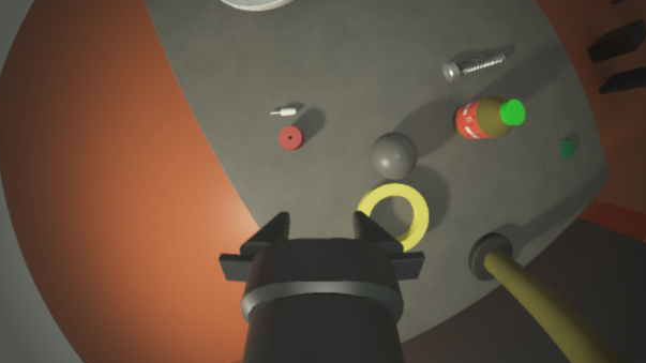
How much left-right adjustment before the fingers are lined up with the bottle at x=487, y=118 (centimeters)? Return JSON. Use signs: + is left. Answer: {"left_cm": -20.5}
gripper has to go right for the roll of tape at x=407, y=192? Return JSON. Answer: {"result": true}
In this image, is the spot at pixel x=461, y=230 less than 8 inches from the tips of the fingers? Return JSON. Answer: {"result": false}
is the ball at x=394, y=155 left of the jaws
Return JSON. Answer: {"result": false}
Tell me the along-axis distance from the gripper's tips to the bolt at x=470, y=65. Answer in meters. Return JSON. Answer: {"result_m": 0.236}
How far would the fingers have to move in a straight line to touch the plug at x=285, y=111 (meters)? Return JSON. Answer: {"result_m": 0.252}
